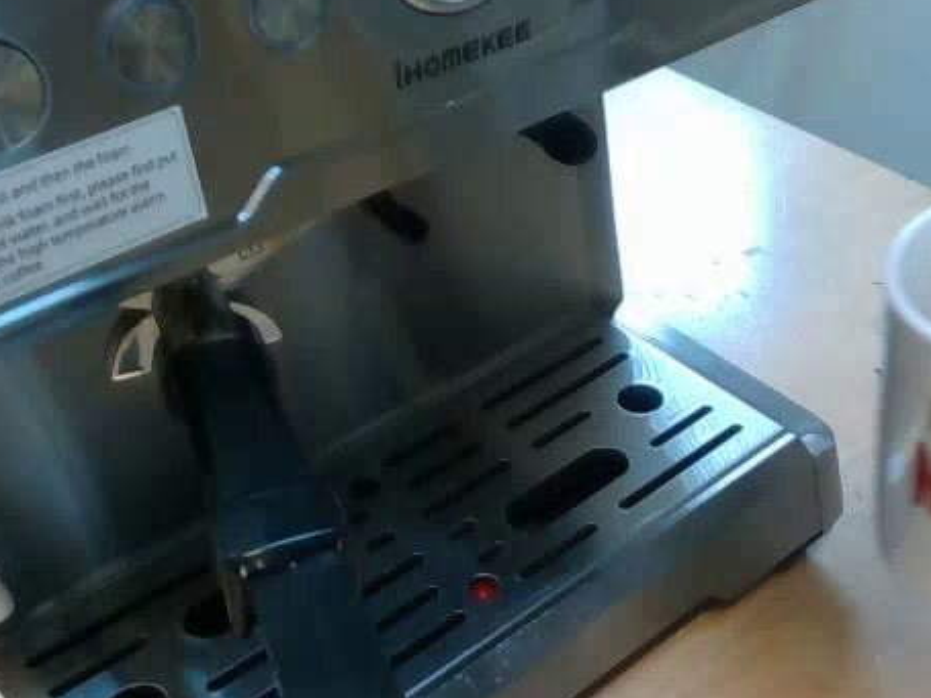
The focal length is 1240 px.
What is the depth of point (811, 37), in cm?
170.7
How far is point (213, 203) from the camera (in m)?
0.252
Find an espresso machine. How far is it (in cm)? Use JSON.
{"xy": [451, 541], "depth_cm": 43.7}
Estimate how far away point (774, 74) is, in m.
1.790
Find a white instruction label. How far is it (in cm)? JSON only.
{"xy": [41, 220], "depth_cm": 22.8}
